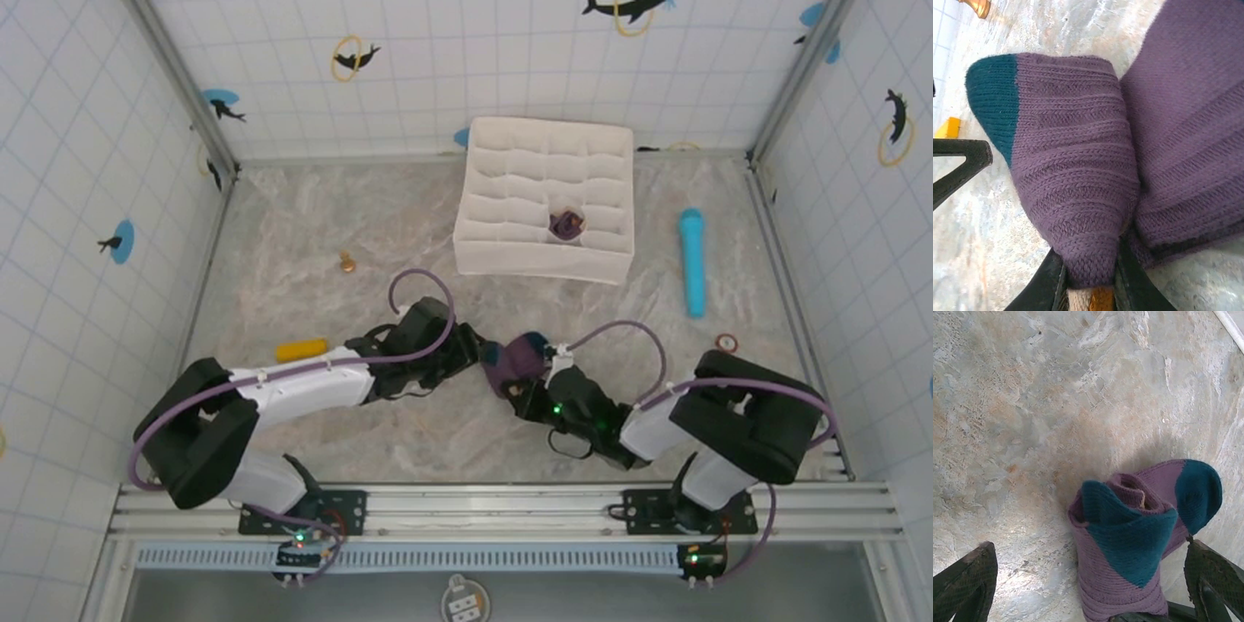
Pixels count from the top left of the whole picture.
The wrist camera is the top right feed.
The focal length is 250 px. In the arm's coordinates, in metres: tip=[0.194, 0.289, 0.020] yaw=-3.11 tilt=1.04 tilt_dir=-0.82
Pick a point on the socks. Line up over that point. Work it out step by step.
Socks: at (1070, 162)
Where the gripper would land: (1126, 245)
Offset right in the image ≈ 0.010 m, ignoring height (the point only appears left of the landing spot because of the viewpoint)
Offset up in the image ≈ 0.029 m
Image right, in the arm's axes = (cos(yaw), sin(yaw)) = (cos(-3.11), sin(-3.11)) = (-1.000, -0.032)
Image up, in the arm's axes = (-sin(yaw), cos(yaw)) = (0.032, -1.000)
Move = offset right × image right + offset up × image up = 0.010 × (-1.000, -0.032) + 0.029 × (0.032, -1.000) = (-0.009, -0.029) m
New position = tip + move = (0.194, 0.289) + (-0.009, -0.029) = (0.185, 0.260) m
Length of the move = √((-0.009)² + (-0.029)²) = 0.030 m
Lined up to begin with (within 0.02 m)? 0.030 ≥ 0.02, so no
